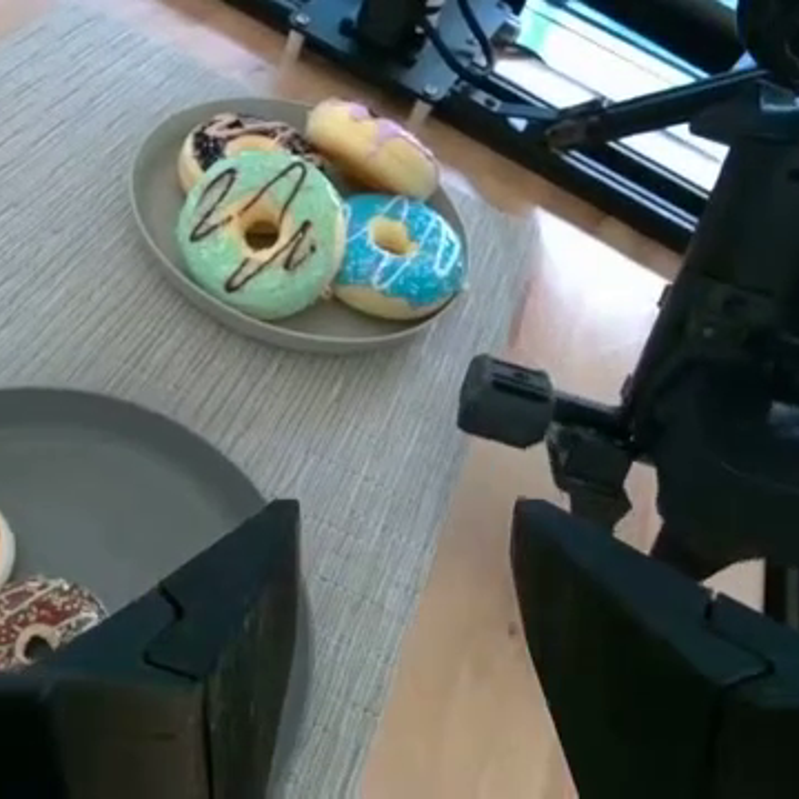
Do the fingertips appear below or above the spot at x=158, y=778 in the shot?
above
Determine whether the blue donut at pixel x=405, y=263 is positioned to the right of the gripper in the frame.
yes
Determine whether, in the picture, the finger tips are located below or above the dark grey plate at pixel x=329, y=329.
below
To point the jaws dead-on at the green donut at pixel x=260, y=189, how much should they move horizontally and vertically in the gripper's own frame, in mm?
left by 40 millimeters, then up by 35 millimeters
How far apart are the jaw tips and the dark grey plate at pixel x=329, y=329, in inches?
11.2 inches
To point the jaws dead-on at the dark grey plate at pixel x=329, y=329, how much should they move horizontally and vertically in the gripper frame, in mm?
left by 6 millimeters, then down by 38 millimeters
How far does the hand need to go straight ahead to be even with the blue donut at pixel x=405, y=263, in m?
0.296 meters
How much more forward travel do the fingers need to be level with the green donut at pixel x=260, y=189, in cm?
27.2 centimeters
